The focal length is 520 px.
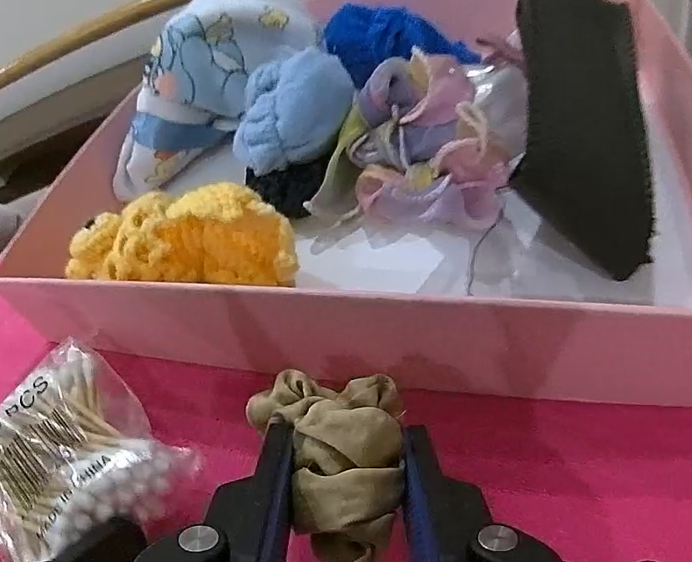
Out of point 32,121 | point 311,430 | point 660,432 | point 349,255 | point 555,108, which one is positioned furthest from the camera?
point 32,121

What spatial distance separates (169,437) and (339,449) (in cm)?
8.8

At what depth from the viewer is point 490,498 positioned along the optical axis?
131mm

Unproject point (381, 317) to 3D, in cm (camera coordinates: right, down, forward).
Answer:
(0.9, 0.9, 13.1)

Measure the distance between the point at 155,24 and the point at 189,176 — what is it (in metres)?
1.233

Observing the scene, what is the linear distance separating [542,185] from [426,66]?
6.3cm

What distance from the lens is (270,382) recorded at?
17.3cm

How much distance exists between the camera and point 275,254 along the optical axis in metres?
0.173

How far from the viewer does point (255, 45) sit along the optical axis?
224mm

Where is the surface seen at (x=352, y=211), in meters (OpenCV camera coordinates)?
(0.003, -0.028, 0.209)

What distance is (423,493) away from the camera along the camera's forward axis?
0.088 meters

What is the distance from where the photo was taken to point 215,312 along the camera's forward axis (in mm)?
149

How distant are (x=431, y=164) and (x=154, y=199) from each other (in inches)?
4.22

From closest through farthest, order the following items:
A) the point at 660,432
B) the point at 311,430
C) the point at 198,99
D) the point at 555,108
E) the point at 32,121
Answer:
1. the point at 311,430
2. the point at 660,432
3. the point at 555,108
4. the point at 198,99
5. the point at 32,121

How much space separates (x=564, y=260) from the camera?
175 mm

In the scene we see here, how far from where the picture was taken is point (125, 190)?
0.810ft

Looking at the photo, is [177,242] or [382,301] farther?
[177,242]

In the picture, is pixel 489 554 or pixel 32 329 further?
pixel 32 329

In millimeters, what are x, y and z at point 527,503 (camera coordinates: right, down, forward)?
(51, 61, 127)

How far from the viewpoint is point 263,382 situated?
0.174 meters

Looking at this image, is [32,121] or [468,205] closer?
[468,205]

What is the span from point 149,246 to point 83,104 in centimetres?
124.5

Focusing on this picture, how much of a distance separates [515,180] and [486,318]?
0.050m
